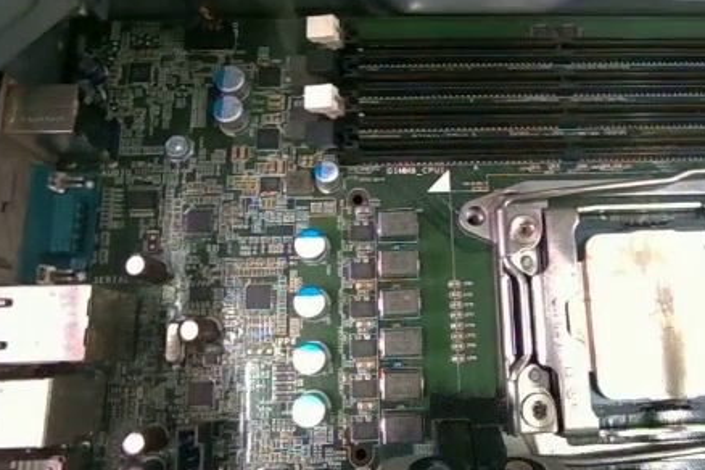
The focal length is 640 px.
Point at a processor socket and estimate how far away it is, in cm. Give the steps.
Pixel: (657, 342)
Edges: (645, 181), (665, 456)
Apparent span = √((665 - 645)² + (456 - 181)²) = 276 px
Actual span ≈ 7.3 cm
Depth = focal length · actual span / apparent span = 640 · 7.3 / 276 = 16.9 cm
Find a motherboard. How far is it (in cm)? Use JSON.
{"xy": [350, 218], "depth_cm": 17.8}
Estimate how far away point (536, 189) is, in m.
0.18
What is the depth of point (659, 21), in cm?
19.8
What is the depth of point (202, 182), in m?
0.18
